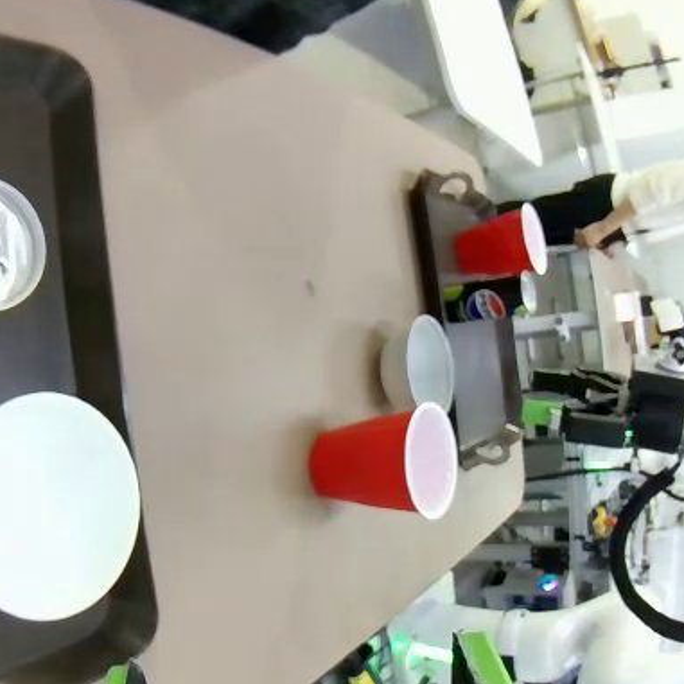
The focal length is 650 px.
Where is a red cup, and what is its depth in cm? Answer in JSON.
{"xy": [397, 460], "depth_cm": 52.4}
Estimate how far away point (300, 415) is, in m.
0.594
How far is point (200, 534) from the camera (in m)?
0.496
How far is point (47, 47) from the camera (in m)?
0.359
